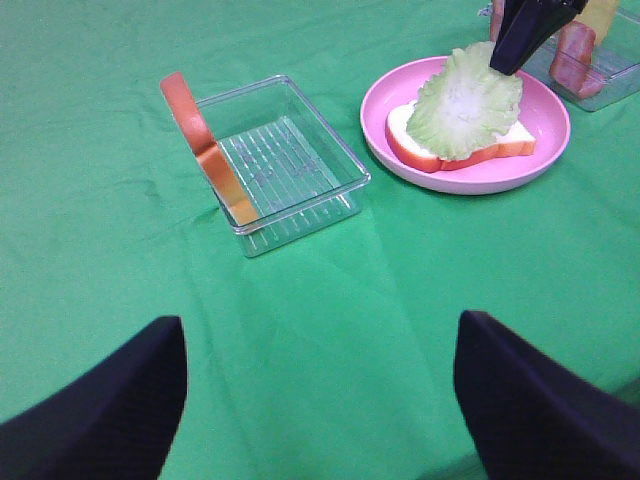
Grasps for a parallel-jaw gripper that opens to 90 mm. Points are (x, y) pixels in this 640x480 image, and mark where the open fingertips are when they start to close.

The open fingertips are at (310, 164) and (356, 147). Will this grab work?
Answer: Yes

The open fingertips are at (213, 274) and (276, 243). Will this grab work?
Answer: No

